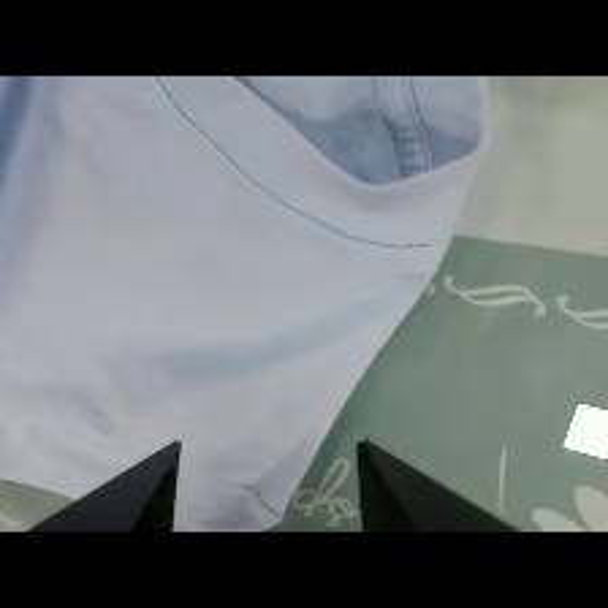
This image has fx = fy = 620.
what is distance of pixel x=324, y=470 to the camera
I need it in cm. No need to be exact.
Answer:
29
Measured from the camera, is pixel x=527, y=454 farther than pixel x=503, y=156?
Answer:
yes
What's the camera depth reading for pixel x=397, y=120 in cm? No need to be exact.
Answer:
19
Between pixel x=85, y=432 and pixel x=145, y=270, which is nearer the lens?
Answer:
pixel x=145, y=270
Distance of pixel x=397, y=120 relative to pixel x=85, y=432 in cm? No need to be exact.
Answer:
24
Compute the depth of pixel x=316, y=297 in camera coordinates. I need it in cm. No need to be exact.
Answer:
24
